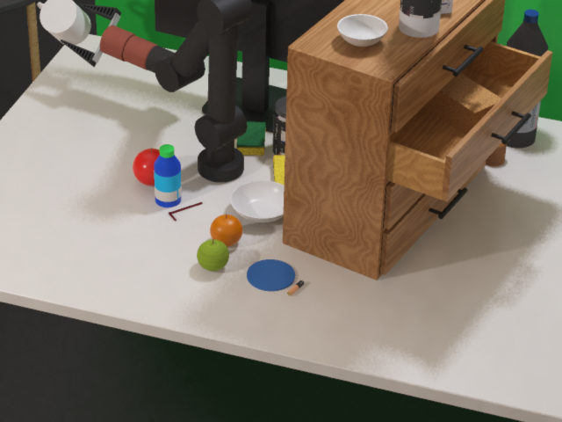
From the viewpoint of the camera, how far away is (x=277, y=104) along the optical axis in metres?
3.37

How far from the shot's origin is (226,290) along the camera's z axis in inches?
120.35

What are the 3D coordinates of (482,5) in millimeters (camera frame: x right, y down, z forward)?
(390, -397, 3081)

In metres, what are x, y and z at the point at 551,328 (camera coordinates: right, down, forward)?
(0.509, 0.220, 2.989)

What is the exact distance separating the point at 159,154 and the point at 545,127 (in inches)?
34.66

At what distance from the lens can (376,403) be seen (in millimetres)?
4101

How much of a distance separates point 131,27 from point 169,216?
870mm

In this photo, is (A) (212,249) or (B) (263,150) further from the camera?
(B) (263,150)

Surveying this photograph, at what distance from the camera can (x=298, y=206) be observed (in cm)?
310.5

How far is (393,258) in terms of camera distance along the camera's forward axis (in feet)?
10.17

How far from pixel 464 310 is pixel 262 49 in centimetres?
79.1

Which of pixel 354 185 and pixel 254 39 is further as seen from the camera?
pixel 254 39

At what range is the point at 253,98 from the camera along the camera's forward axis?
353.8cm

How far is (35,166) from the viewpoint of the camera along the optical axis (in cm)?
337.7

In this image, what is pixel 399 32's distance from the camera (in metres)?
2.97

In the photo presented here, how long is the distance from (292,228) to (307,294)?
0.16 m

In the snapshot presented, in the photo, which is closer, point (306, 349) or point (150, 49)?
point (306, 349)
